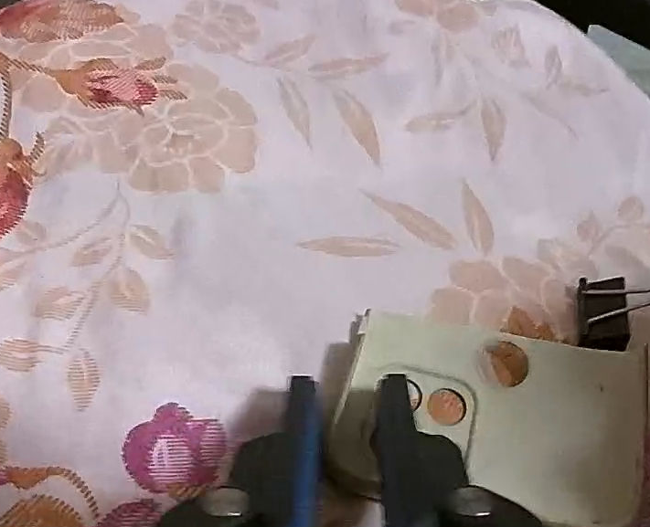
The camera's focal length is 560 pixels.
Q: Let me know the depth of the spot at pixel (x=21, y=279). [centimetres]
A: 12.6 centimeters
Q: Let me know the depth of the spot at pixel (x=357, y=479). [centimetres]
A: 10.5 centimeters
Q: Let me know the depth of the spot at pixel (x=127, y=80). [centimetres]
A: 18.0 centimeters
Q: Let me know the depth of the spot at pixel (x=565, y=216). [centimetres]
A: 18.4 centimeters
